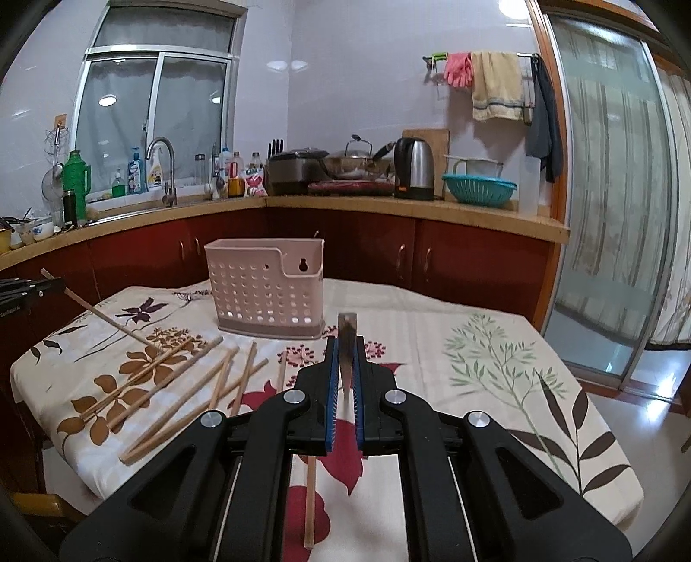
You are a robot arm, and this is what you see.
distance camera to the surface at column 429, row 314 (centimetres) = 49
viewer distance to the surface at column 311, row 123 (centimetres) = 158
closer to camera (the surface at column 280, row 260 vs the surface at column 381, row 127) = surface at column 280, row 260
the surface at column 330, row 117 camera distance (centimetres) = 147
the surface at column 399, row 206 distance to camera (centimetres) = 74
